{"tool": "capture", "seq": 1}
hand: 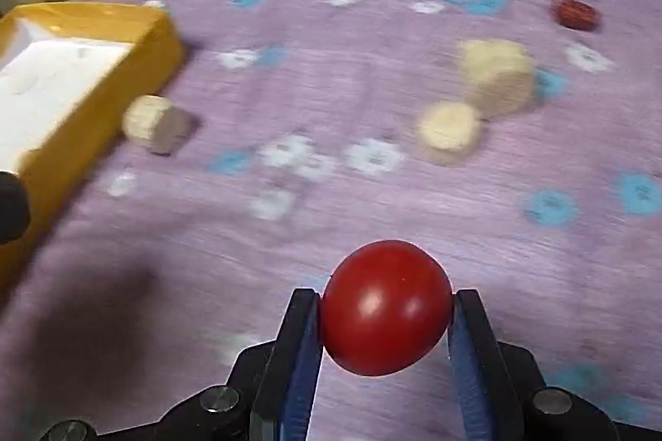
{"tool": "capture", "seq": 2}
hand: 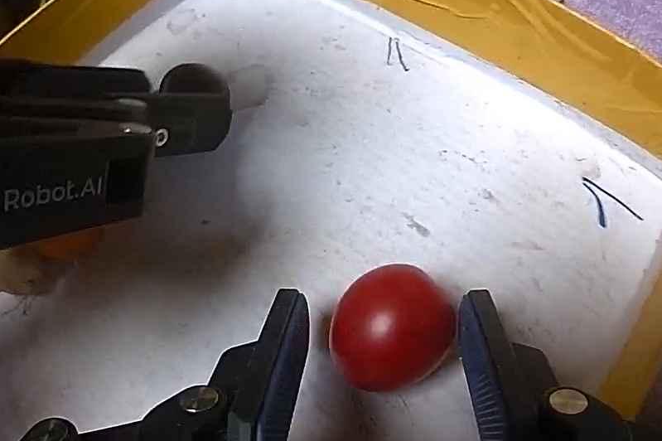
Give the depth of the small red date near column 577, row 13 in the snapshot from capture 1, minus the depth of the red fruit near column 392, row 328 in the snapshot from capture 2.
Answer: 18.5 centimetres
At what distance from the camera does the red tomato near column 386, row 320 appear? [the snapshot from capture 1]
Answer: 10.4 centimetres
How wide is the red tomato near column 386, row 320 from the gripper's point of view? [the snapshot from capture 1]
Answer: 3.2 centimetres
